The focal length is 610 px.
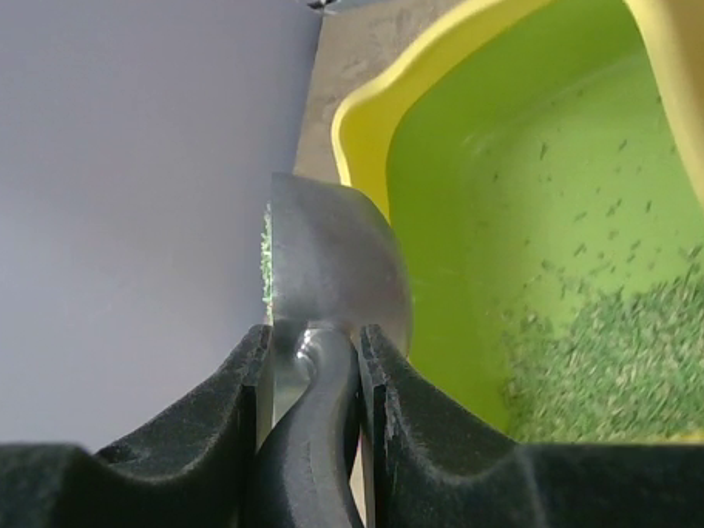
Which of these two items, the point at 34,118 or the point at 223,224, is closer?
the point at 34,118

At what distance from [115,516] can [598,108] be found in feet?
1.581

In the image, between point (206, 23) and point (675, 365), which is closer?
point (675, 365)

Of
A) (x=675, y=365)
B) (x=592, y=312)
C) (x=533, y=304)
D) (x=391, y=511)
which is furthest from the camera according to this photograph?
(x=533, y=304)

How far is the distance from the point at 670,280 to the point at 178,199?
1.765ft

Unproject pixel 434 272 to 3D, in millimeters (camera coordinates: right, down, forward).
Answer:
(68, 7, 506)

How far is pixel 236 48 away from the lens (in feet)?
2.453

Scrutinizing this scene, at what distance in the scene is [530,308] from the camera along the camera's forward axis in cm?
48.3

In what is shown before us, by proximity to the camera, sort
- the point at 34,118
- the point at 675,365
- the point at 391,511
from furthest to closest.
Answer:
1. the point at 34,118
2. the point at 675,365
3. the point at 391,511

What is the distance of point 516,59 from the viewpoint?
0.457 meters

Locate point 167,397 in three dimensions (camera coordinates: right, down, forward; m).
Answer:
(-0.234, 0.169, 0.756)

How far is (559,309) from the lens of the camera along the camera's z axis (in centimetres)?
46.4

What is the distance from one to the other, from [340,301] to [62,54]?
609mm

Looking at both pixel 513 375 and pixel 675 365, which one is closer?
pixel 675 365

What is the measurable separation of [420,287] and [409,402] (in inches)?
15.58

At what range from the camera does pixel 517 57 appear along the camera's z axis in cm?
45.5

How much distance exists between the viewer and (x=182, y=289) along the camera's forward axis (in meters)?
0.749

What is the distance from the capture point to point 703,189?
0.269 metres

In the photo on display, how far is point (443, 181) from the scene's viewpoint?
0.536 metres

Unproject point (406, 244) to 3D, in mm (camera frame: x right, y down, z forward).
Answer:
(44, -16, 498)

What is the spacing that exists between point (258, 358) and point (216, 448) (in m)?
0.044

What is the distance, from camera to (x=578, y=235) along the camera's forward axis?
46.1cm

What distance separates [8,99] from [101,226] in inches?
6.32
